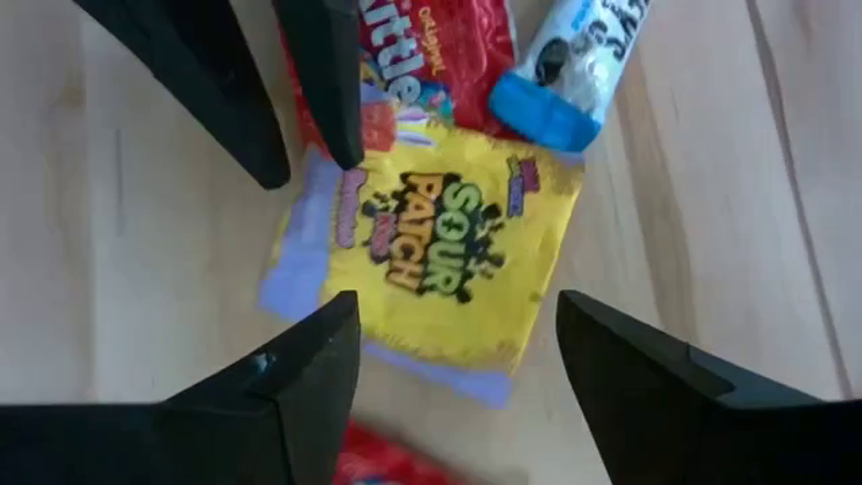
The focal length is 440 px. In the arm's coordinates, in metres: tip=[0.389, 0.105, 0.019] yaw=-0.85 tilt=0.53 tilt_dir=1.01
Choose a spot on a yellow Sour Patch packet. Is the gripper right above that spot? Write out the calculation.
Yellow Sour Patch packet: at (455, 201)
Going straight down, the gripper lands at: (474, 313)
Offset right in the picture: about -0.004 m
Offset up in the picture: about 0.032 m
Picture right, in the arm's axes = (cos(yaw), sin(yaw)) = (cos(-0.85), sin(-0.85)) = (0.660, -0.751)
Picture up, in the arm's axes = (-sin(yaw), cos(yaw)) = (0.751, 0.660)
Move = offset right * picture right + offset up * picture up = -0.004 * (0.660, -0.751) + 0.032 * (0.751, 0.660) = (0.021, 0.024) m
New position = tip + move = (0.389, 0.105) + (0.021, 0.024) = (0.410, 0.129) m
Length of the move = sqrt(0.021^2 + 0.024^2) = 0.032 m
Lined up (within 0.02 m)? 0.032 >= 0.02, so no
